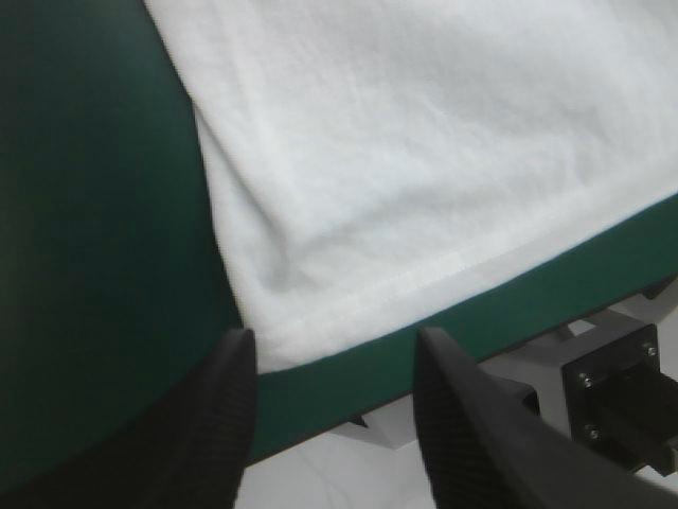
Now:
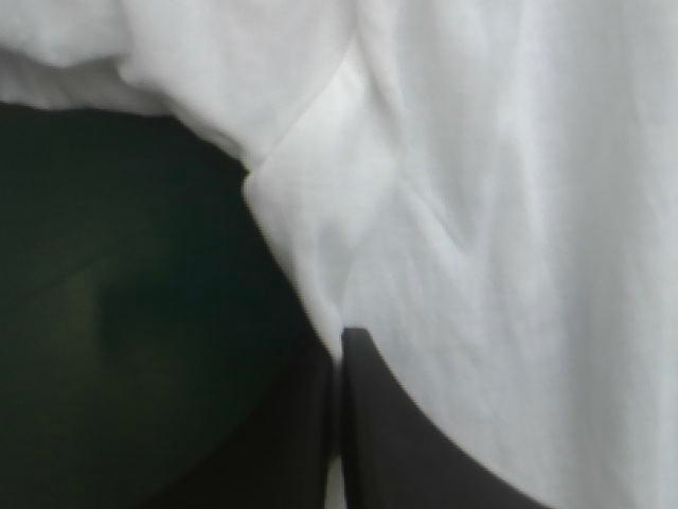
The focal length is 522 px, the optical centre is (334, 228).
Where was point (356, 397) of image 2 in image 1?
on the gripper
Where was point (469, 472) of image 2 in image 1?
on the gripper
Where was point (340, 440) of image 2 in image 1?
on the gripper
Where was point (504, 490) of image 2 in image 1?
on the gripper
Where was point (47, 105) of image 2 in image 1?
out of view
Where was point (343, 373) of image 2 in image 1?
on the gripper
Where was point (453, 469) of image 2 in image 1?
on the gripper
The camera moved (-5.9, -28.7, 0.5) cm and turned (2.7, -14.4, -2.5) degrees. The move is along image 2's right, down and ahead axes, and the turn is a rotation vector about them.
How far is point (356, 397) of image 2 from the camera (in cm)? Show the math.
Same point in image 1: it moves with the camera, so can't triangulate
Depth by eye ≈ 8.7 cm
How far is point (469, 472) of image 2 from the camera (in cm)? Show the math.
Same point in image 1: it moves with the camera, so can't triangulate
Depth by eye ≈ 6.6 cm
